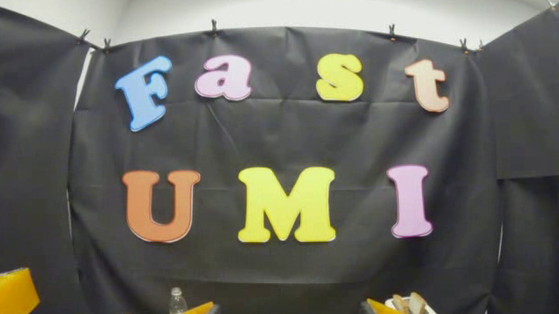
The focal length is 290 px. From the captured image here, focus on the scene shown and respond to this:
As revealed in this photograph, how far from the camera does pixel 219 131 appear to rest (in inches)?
43.20

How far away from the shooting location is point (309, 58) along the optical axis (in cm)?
118.3

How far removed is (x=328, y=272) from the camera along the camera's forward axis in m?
0.943

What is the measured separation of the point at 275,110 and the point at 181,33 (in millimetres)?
653

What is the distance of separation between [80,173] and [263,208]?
78.2 cm

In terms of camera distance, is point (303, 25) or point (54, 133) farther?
point (303, 25)

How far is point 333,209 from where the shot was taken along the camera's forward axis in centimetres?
101.9

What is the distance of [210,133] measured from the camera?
43.06 inches

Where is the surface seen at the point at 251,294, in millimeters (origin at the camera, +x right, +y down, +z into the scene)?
(-109, 570, 926)

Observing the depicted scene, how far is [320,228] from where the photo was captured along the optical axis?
1003mm

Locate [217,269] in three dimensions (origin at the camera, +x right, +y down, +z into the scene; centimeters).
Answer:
(-23.5, 46.9, 95.7)

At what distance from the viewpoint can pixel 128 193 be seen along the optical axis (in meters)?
0.997

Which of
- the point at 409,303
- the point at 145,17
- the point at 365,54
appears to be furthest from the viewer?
the point at 145,17

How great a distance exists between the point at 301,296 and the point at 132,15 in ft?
7.058

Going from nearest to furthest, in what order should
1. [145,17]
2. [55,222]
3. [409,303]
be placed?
[409,303] → [55,222] → [145,17]

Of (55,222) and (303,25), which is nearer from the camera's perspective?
(55,222)

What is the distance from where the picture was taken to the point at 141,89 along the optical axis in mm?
1076

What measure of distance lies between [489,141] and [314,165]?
2.753 feet

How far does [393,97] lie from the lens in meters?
1.135

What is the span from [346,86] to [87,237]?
1307mm

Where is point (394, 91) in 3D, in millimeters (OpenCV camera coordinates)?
(498, -340, 1142)

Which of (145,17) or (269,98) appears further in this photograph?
(145,17)

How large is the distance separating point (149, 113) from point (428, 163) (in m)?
1.158
